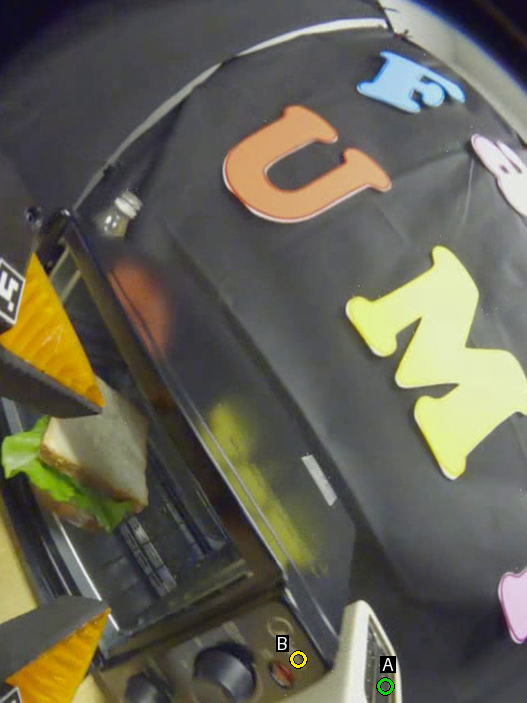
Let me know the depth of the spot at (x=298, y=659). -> It's about 12.0 cm away.
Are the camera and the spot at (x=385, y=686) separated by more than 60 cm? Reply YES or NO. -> NO
